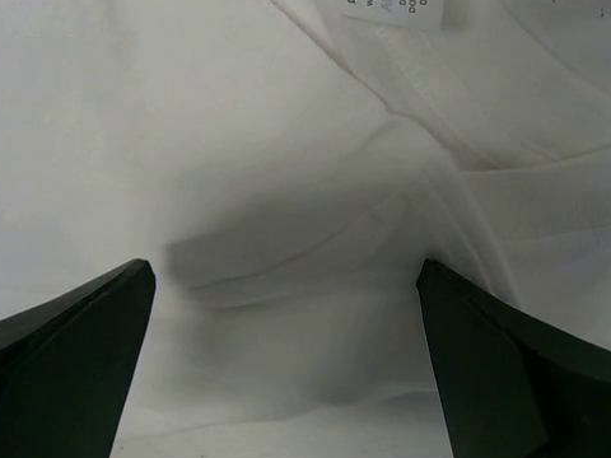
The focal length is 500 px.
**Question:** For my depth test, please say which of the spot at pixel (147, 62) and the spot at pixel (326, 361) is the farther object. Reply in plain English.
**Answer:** Between the spot at pixel (147, 62) and the spot at pixel (326, 361), the one lying at greater depth is the spot at pixel (326, 361).

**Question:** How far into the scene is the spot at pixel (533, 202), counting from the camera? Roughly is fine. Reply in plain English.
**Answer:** The spot at pixel (533, 202) appears at a camera distance of 5 inches.

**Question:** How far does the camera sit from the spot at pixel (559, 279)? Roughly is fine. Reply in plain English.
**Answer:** From the look of it, the spot at pixel (559, 279) is 6 inches from the camera.

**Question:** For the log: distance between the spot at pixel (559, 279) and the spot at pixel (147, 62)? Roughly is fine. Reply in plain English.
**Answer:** Measured point to point, the spot at pixel (559, 279) and the spot at pixel (147, 62) are 5 inches apart.

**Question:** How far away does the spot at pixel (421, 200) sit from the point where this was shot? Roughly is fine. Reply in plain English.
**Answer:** Looking through the camera, the spot at pixel (421, 200) is about 6 inches away.

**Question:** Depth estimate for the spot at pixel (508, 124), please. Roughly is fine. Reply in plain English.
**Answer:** The spot at pixel (508, 124) has a depth from the camera of 5 inches.

